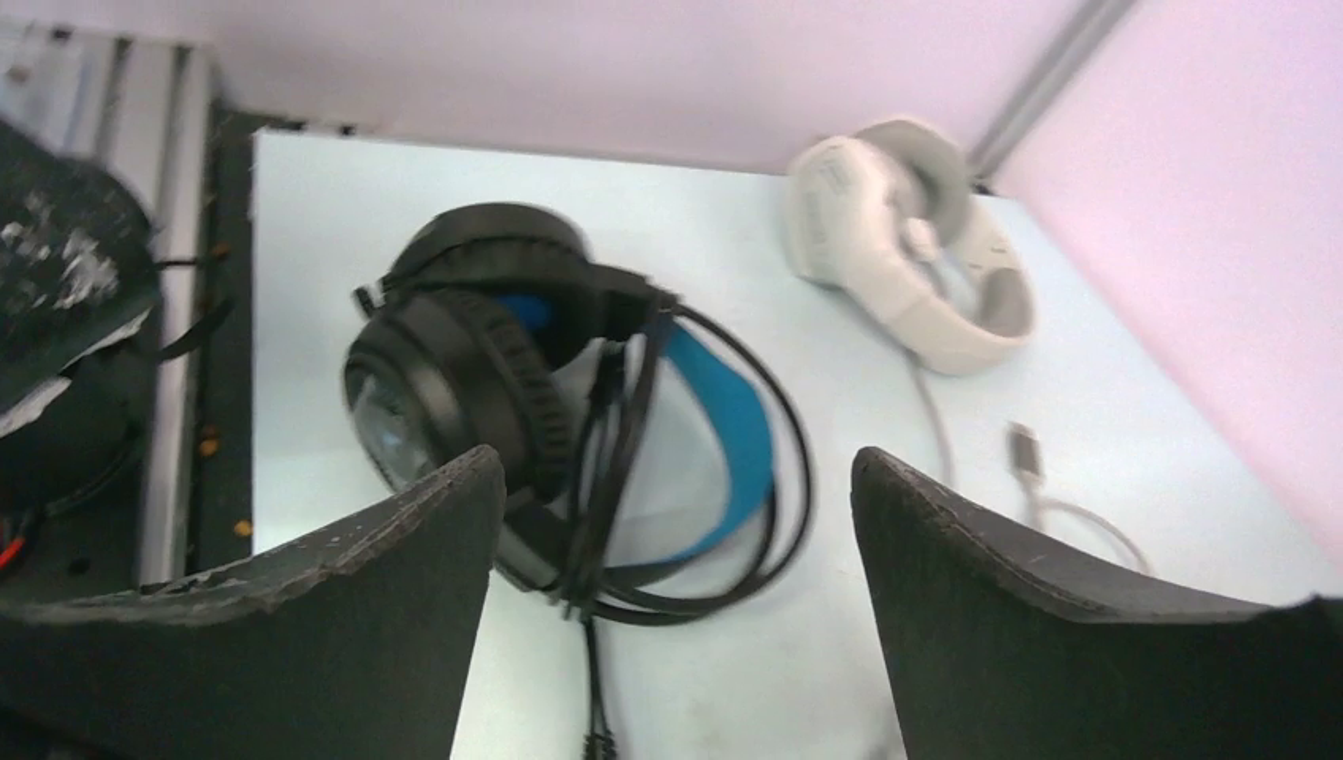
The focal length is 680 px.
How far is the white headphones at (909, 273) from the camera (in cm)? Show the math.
True size ≈ 18.5 cm
Edge pixels: (836, 137), (963, 372)
Apparent size = √((963 − 836)² + (372 − 137)²) = 267 px
Depth = focal length × true size ÷ apparent size = 680 × 18.5 ÷ 267 = 47.1 cm
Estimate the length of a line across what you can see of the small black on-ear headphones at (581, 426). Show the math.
True size ≈ 22.7 cm
Edge pixels: (387, 273), (773, 578)
Apparent size = √((773 − 387)² + (578 − 273)²) = 492 px
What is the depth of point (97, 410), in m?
0.243
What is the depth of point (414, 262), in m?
0.281
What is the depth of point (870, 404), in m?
0.448
